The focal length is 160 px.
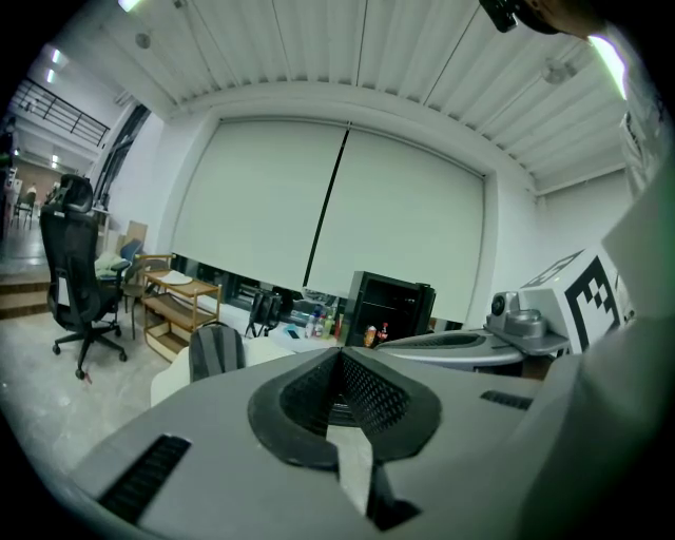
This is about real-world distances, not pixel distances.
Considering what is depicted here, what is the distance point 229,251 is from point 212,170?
1.001m

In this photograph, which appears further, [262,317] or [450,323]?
[450,323]

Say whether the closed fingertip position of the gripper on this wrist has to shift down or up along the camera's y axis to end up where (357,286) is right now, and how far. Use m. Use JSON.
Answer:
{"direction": "down", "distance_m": 0.047}

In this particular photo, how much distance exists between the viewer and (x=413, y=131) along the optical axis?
1233mm

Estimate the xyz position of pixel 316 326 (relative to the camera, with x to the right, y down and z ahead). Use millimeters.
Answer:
(-186, 483, 1271)

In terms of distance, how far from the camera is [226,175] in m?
1.332

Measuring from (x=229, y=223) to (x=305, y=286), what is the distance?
38.38 inches

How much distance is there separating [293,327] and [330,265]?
646 millimetres

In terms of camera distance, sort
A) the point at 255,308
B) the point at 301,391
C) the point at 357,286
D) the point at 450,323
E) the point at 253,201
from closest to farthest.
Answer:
the point at 301,391 < the point at 357,286 < the point at 255,308 < the point at 253,201 < the point at 450,323

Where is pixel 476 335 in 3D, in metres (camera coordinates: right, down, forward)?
(0.117, 0.058, 0.106)

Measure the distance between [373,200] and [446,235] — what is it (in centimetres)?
79.9

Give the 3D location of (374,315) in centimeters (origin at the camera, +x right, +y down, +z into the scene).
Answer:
(22.0, 29.4, 94.9)

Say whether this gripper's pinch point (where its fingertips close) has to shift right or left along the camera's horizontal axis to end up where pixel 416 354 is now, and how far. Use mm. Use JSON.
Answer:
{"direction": "right", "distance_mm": 43}

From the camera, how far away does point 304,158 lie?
1349 mm

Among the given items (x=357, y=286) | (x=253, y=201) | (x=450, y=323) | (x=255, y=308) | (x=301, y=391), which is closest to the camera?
(x=301, y=391)

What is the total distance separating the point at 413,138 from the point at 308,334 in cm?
218.8

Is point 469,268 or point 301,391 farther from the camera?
point 469,268

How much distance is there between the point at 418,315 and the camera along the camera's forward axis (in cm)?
78.5

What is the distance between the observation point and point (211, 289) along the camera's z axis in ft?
2.964

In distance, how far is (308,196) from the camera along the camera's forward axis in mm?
1353

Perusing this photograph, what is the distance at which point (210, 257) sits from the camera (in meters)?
1.336

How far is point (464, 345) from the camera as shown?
91 mm

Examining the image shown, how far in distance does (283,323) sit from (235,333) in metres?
0.677

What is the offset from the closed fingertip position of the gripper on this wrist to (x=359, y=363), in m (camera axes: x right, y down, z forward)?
(0.003, 0.001, -0.028)

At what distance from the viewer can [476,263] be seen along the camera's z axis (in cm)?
139.2

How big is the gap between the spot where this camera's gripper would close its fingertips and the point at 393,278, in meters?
0.745
